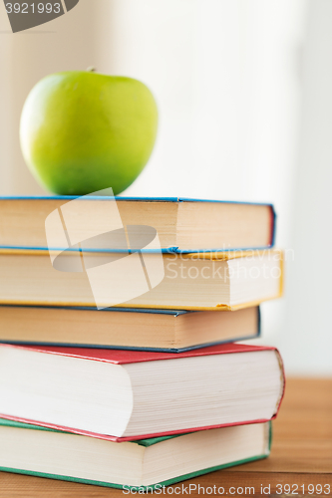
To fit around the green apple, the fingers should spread 8.0 centimeters.
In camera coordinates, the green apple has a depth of 50.2 centimeters.
